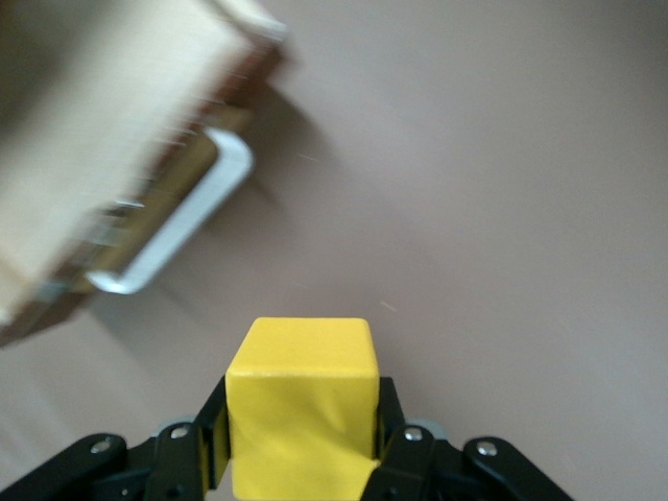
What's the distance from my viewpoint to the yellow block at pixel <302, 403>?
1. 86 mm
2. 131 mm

2

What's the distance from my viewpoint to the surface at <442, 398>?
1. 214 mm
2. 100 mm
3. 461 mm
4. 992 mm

3

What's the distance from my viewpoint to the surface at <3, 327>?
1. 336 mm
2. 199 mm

1

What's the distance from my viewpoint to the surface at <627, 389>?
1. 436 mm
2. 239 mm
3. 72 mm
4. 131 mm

1

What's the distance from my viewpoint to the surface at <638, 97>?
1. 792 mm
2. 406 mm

2

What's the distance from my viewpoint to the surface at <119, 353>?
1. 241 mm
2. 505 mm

2

